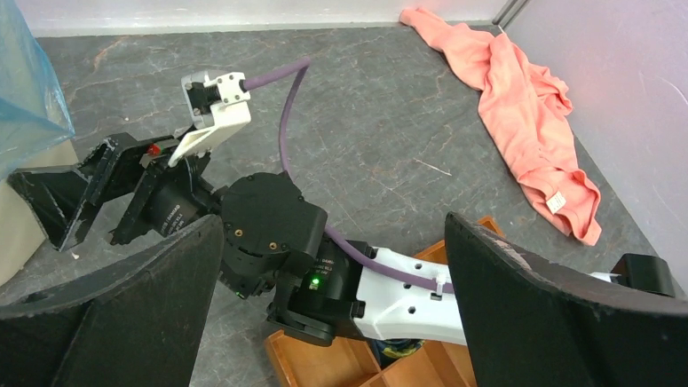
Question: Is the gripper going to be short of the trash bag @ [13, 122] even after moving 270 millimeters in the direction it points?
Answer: No

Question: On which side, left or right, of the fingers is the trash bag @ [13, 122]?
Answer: Left

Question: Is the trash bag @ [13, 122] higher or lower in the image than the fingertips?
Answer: Higher

